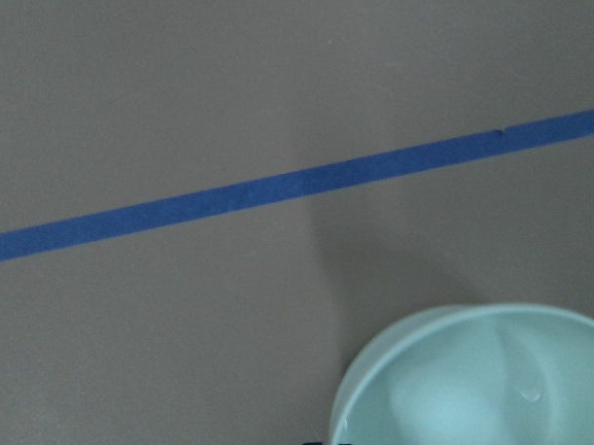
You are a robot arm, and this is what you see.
Input: Along the viewing direction, how far away is the spot at pixel (253, 124) (centimeters)?
Output: 17.6 centimetres
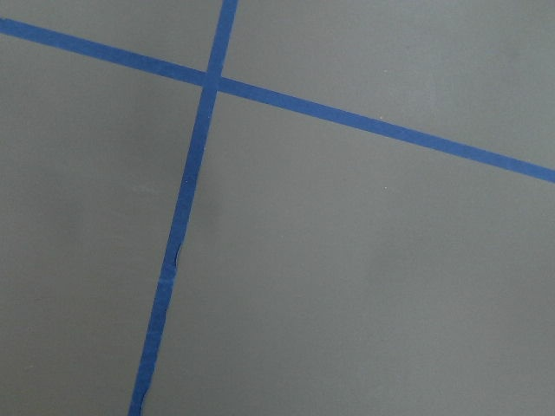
Input: Along the viewing direction, how far away is the spot at pixel (86, 171) (centimeters)?
Output: 25.7 centimetres
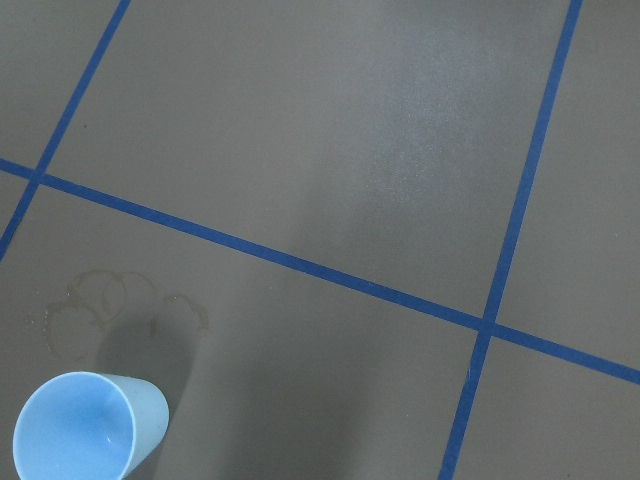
Input: Along the viewing direction, how far away is the spot at pixel (41, 313) (centimeters)?
Output: 37.9 centimetres
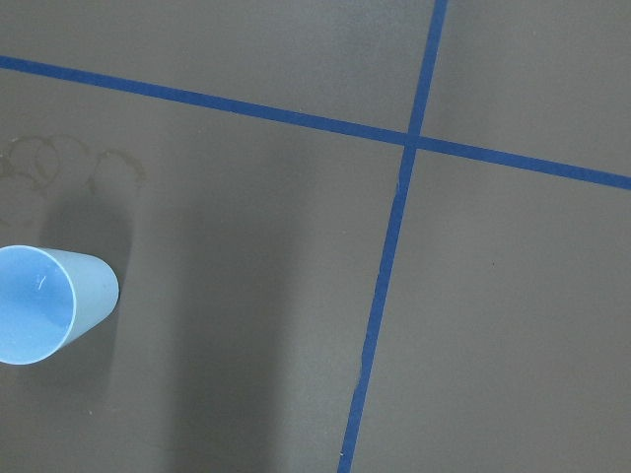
Input: Along the viewing direction, how far away is the spot at pixel (182, 60) (centimeters)?
Output: 37.0 centimetres
